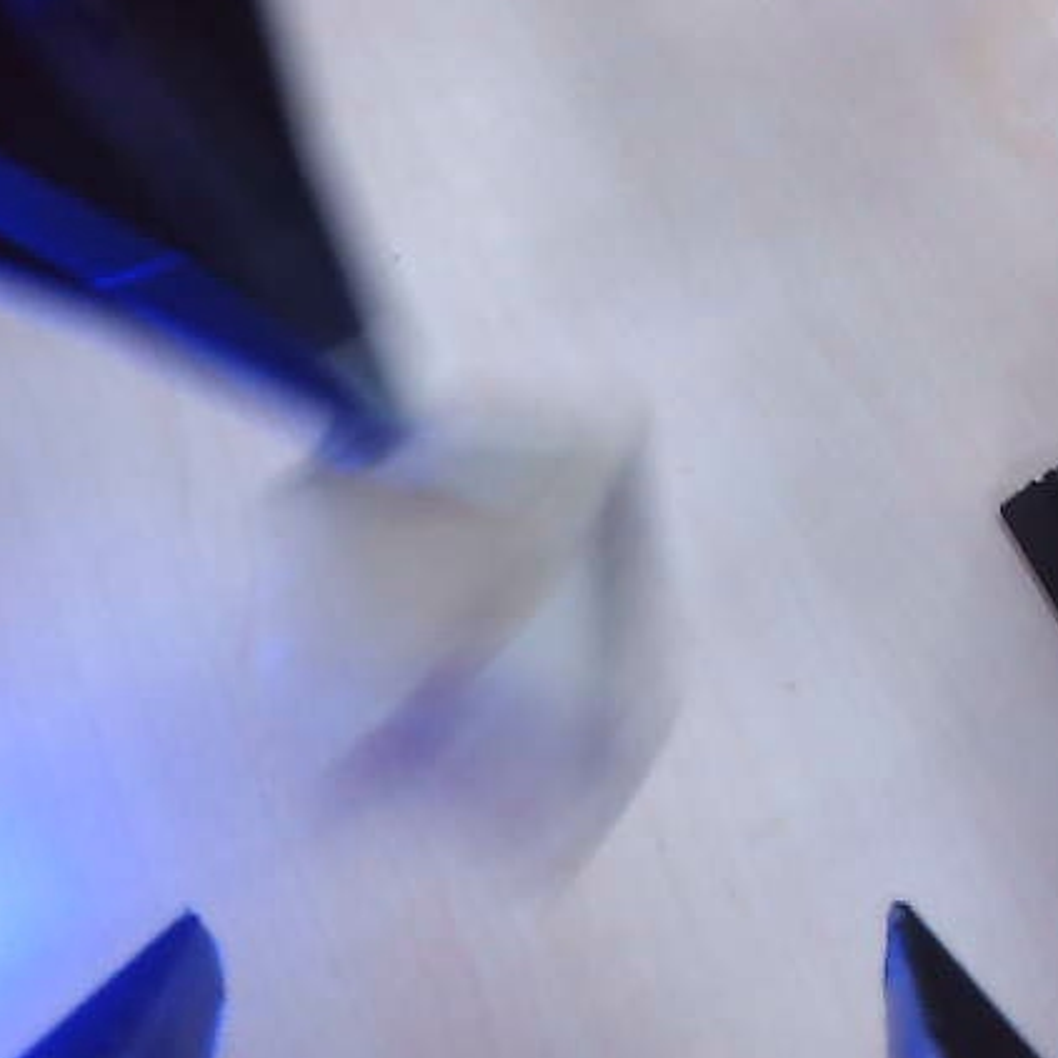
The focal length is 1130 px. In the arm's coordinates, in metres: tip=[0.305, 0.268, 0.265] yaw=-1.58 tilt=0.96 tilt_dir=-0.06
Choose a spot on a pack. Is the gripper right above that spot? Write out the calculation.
Pack: at (483, 624)
Where the gripper would land: (569, 965)
Offset right in the picture ~ -0.031 m
Offset up in the picture ~ 0.092 m
Picture right, in the arm's axes = (cos(yaw), sin(yaw)) = (cos(-1.58), sin(-1.58)) = (-0.009, -1.000)
Picture up, in the arm's axes = (-sin(yaw), cos(yaw)) = (1.000, -0.009)
Move = offset right * picture right + offset up * picture up = -0.031 * (-0.009, -1.000) + 0.092 * (1.000, -0.009) = (0.092, 0.030) m
New position = tip + move = (0.305, 0.268) + (0.092, 0.030) = (0.397, 0.298) m
Length of the move = sqrt(0.092**2 + 0.030**2) = 0.097 m
Lined up (within 0.02 m)? 0.097 >= 0.02, so no
